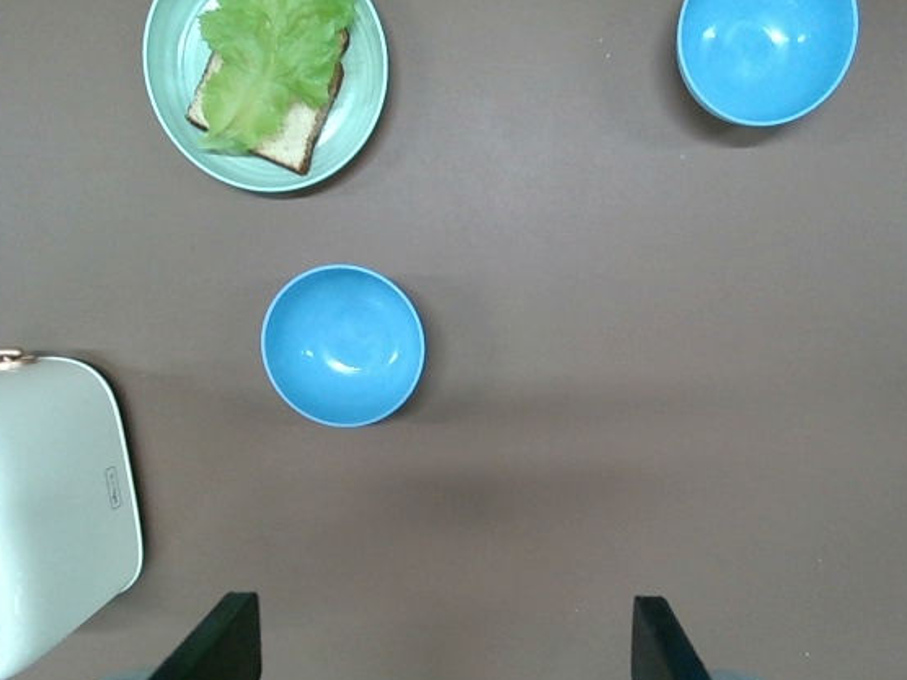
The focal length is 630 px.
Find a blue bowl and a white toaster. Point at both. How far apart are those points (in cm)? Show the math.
Blue bowl: at (765, 38), depth ≈ 51.2 cm
White toaster: at (51, 519), depth ≈ 48.0 cm
Offset in the image plane ≈ 68.2 cm
Depth offset = 51.2 - 48.0 = 3.2 cm
Straight-line distance = sqrt(offset in the image plane^2 + depth offset^2) = sqrt(68.2^2 + 3.2^2) = 68.3 cm
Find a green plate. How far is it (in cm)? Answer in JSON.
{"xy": [175, 46], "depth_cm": 51.7}
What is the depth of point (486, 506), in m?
0.596
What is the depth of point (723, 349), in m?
0.566
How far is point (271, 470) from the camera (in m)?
0.594
